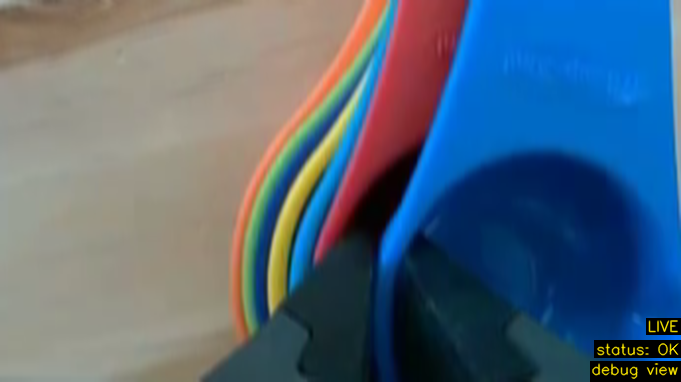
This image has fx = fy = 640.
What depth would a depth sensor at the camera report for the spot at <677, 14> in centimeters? About 18.5 cm from the camera.
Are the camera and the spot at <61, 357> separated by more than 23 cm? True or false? false
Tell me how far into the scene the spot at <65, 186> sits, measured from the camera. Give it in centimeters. The camera is 16.4 cm from the spot at <65, 186>.
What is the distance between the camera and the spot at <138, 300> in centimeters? About 17.1 cm from the camera.
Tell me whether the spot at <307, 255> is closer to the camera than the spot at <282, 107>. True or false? true
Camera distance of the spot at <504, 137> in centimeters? Close to 9.8 cm.
